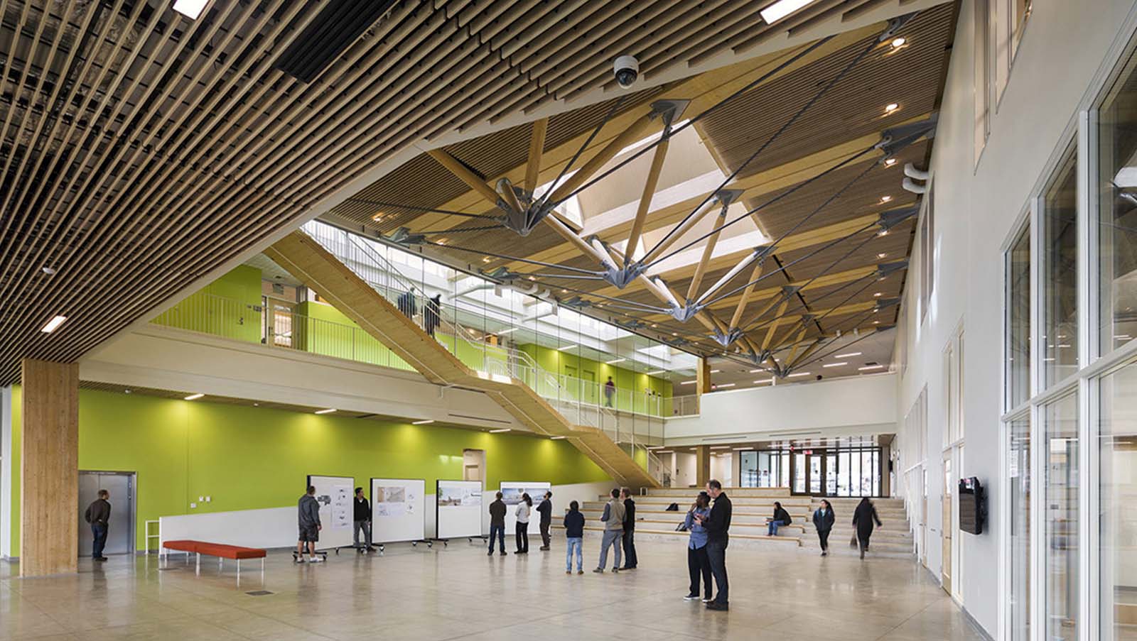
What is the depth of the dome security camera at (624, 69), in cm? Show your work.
Endpoints: (625, 54), (625, 88)
Physical size ≈ 24.0 cm
Size in pixels = 88 - 54 = 34 px
Focal length ≈ 800 px
Depth = focal length × physical size / size in pixels = 800 × 24.0 / 34 = 564.7 cm
